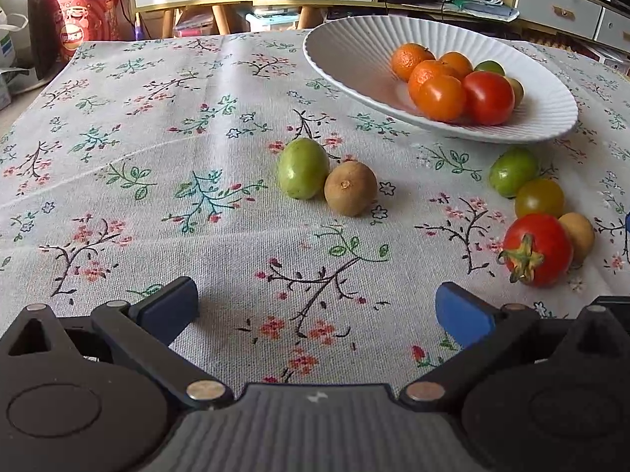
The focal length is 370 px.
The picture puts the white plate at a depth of 0.280 metres.
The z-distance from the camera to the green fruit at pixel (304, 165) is 0.184 metres.
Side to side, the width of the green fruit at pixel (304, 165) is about 0.026 metres.
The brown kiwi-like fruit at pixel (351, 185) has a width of 0.028 metres.
